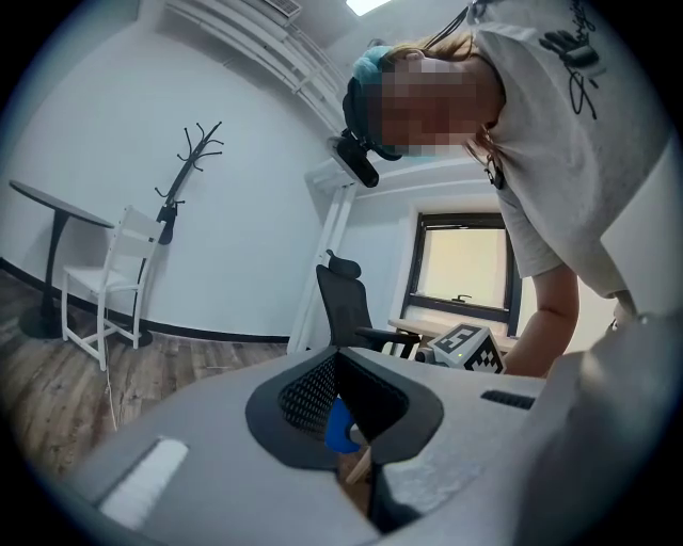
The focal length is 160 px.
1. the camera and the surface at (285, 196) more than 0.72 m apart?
Yep
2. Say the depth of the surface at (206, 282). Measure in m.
1.14 m
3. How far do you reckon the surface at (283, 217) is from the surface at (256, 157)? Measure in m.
0.65 m
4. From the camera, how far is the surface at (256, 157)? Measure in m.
1.26 m
